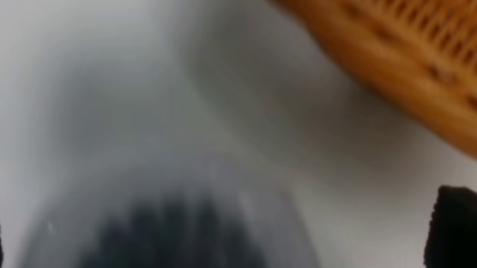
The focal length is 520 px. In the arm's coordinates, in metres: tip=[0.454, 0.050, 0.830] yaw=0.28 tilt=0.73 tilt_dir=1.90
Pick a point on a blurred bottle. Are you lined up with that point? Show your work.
Blurred bottle: at (170, 234)
Where the gripper would land if it went straight down: (214, 247)
Offset right in the picture ≈ -0.018 m
Offset up in the picture ≈ 0.006 m
Picture right, in the arm's axes = (cos(yaw), sin(yaw)) = (cos(0.28), sin(0.28)) = (0.961, 0.276)
Picture up, in the arm's axes = (-sin(yaw), cos(yaw)) = (-0.276, 0.961)
Move = offset right * picture right + offset up * picture up = -0.018 * (0.961, 0.276) + 0.006 * (-0.276, 0.961) = (-0.019, 0.001) m
Target = tip + move = (0.454, 0.050) + (-0.019, 0.001) = (0.435, 0.051) m
Length of the move = sqrt((-0.019)^2 + 0.001^2) = 0.019 m
Lined up (within 0.02 m)? 0.019 < 0.02, so yes
